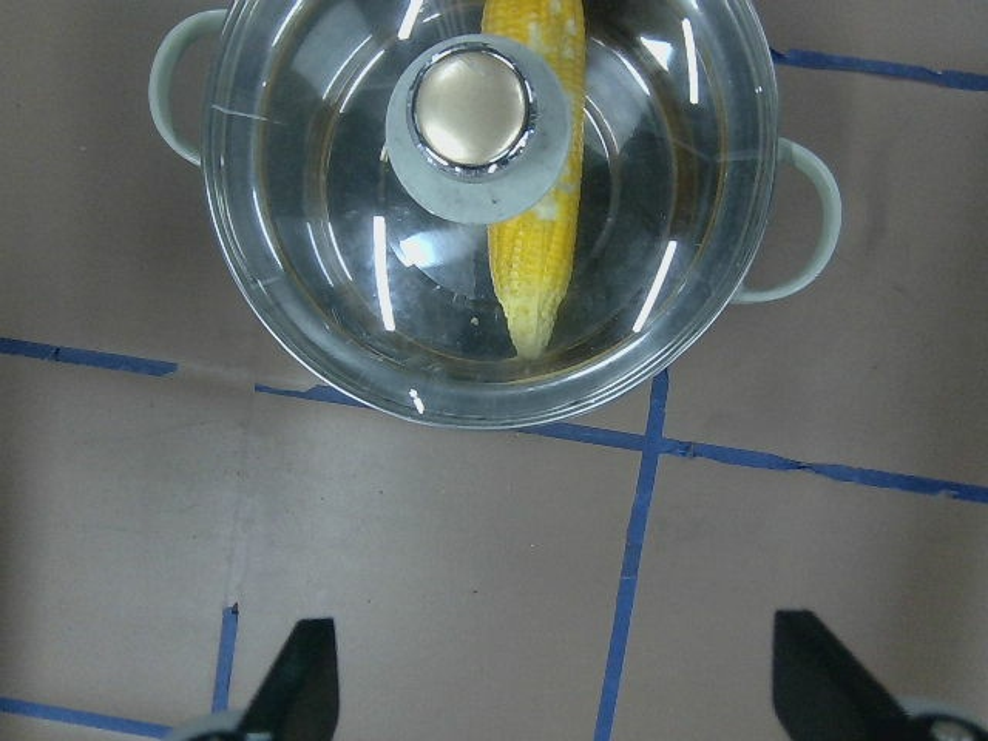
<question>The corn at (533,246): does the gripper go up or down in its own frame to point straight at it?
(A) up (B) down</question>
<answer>(A) up</answer>
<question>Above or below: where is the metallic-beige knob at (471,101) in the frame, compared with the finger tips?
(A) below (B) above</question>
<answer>(B) above</answer>
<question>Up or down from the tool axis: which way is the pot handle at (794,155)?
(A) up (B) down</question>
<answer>(A) up</answer>
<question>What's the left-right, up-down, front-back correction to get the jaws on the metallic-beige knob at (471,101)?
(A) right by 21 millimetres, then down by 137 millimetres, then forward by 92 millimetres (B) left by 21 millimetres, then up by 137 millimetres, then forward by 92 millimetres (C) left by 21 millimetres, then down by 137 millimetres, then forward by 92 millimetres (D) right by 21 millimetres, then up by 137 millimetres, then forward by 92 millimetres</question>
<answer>(B) left by 21 millimetres, then up by 137 millimetres, then forward by 92 millimetres</answer>
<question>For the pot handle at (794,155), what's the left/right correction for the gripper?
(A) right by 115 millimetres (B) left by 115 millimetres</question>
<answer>(A) right by 115 millimetres</answer>
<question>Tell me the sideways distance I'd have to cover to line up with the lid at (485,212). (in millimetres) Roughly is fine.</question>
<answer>Left by 17 millimetres</answer>
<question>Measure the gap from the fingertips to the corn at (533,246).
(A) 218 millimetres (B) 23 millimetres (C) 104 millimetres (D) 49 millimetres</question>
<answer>(A) 218 millimetres</answer>
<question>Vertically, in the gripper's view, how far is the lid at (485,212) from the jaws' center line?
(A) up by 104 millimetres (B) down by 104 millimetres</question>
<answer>(A) up by 104 millimetres</answer>
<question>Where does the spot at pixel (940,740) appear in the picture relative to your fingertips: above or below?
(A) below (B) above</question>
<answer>(A) below</answer>
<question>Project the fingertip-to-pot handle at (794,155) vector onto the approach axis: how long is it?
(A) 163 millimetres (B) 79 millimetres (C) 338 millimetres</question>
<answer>(A) 163 millimetres</answer>
